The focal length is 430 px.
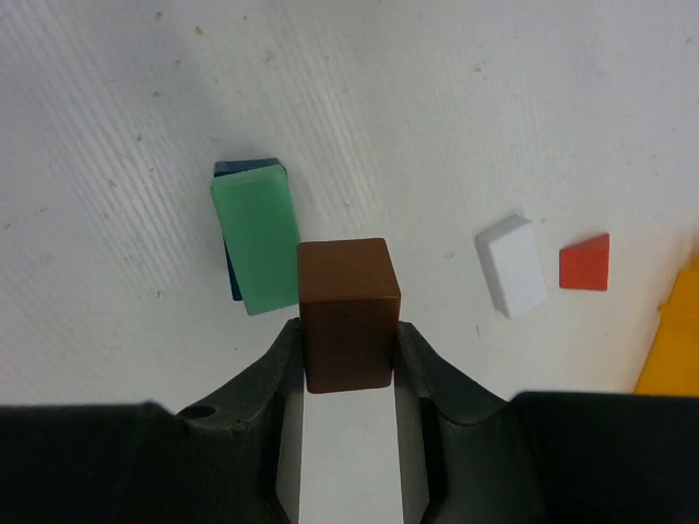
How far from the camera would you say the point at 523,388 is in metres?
0.314

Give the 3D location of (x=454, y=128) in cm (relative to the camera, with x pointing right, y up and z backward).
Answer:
(5.1, 7.4, -22.5)

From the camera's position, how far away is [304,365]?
102mm

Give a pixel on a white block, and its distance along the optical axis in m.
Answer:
(512, 265), 0.254 m

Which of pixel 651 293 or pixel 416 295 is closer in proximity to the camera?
pixel 416 295

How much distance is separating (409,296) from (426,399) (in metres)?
0.178

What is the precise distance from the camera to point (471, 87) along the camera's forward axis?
219 mm

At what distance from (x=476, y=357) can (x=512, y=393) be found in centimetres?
5.1

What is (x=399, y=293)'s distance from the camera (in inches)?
4.90

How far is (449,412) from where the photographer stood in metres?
0.069

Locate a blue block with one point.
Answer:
(229, 168)

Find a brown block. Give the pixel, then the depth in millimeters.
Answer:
[347,296], 122 millimeters

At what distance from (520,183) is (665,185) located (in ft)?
0.362

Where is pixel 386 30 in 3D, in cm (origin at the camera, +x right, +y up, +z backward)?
(1.3, 11.1, -19.8)

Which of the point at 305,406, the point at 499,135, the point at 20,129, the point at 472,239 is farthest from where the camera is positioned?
the point at 472,239

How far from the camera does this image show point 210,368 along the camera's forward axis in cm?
23.6

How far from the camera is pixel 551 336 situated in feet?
0.990

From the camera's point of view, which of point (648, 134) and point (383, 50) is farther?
point (648, 134)

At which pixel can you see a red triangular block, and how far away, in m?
(584,263), 0.273 m

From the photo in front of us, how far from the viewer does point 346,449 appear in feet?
0.941

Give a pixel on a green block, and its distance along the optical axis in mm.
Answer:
(253, 243), 173 mm

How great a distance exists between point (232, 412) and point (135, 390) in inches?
7.43
